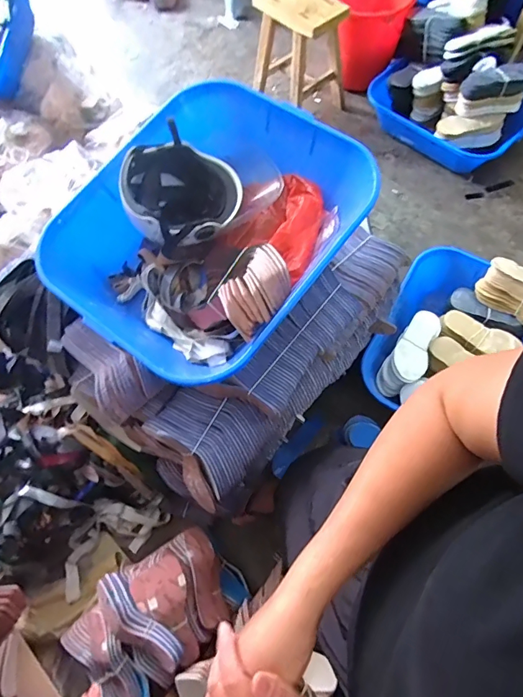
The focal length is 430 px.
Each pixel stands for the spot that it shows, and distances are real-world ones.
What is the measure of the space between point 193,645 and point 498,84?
1.941m

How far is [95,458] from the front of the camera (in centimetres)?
112.9

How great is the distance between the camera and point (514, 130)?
1.665 meters

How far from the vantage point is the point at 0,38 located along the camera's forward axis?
1.477m

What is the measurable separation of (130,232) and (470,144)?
1368 millimetres

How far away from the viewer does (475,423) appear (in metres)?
0.326

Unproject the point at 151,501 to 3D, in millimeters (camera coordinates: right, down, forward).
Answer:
(-321, 444, 1257)

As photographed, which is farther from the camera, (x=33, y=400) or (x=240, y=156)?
(x=33, y=400)

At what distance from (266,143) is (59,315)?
1.976ft

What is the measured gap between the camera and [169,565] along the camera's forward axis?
0.985 meters

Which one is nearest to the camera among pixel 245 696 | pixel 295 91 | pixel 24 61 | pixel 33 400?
pixel 245 696

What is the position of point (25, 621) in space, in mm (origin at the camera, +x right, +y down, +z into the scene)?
(-573, 662, 1046)

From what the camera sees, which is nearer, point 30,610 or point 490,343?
point 30,610

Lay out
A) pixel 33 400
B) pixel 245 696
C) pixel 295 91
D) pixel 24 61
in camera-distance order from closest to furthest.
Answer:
pixel 245 696, pixel 33 400, pixel 24 61, pixel 295 91

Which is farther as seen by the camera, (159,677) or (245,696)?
(159,677)

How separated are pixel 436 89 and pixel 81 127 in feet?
4.556

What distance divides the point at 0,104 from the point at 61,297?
1.223m

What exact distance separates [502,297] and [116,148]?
1380mm

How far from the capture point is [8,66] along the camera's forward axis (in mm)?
1520

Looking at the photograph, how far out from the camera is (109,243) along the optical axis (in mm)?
971

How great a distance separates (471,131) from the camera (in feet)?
5.208

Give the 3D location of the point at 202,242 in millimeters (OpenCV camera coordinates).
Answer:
(-128, -228, 928)

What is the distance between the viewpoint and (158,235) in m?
0.881
